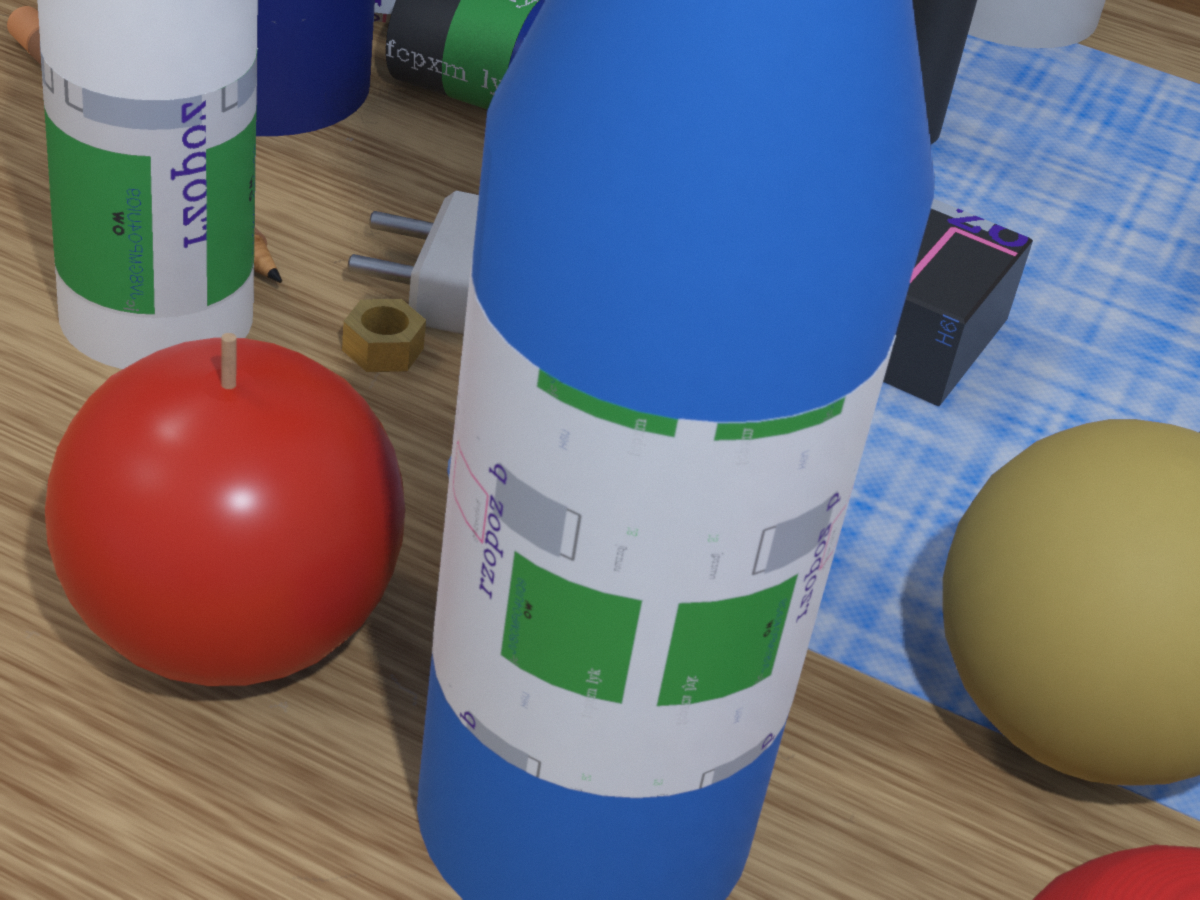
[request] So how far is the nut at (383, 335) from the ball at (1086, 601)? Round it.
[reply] Roughly 7 inches
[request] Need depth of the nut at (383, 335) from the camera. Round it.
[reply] Roughly 17 inches
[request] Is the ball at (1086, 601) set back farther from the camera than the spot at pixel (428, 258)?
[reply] No
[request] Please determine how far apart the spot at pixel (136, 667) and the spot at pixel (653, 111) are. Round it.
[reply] Roughly 7 inches
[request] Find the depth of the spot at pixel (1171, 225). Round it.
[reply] Roughly 21 inches
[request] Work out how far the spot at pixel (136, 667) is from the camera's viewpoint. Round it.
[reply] Roughly 14 inches
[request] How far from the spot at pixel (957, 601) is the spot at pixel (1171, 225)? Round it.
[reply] Roughly 8 inches
